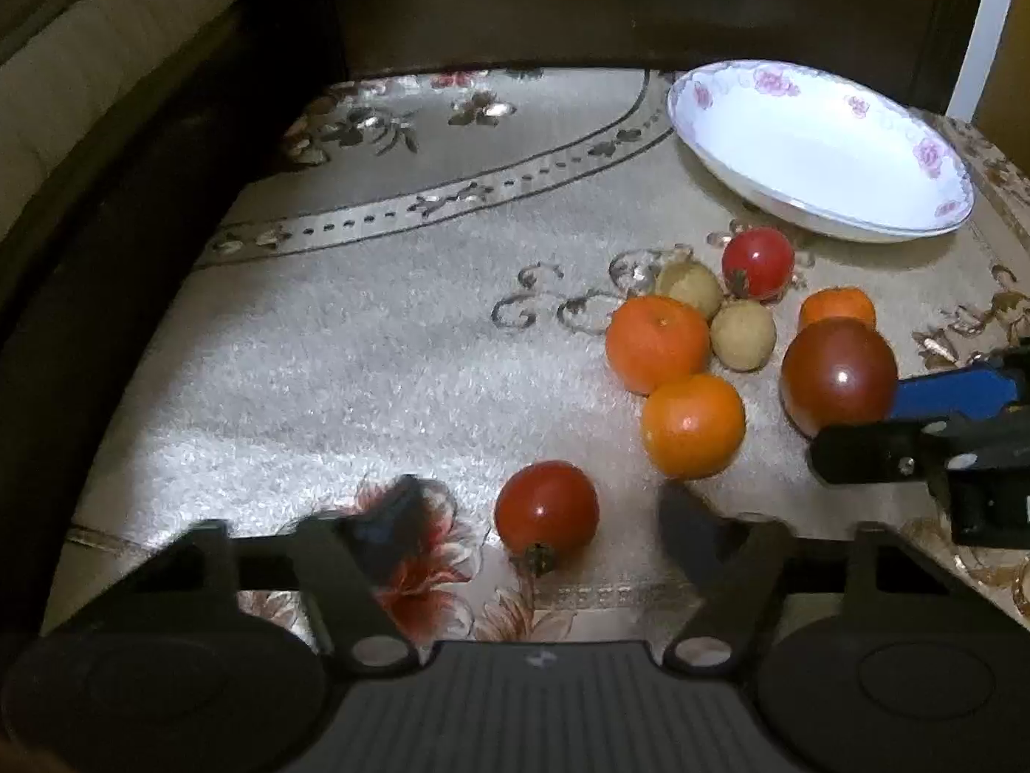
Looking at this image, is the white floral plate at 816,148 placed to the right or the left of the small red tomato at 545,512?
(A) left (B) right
B
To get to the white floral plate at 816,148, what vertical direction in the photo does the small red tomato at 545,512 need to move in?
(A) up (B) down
A
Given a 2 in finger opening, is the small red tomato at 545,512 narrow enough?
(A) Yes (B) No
A
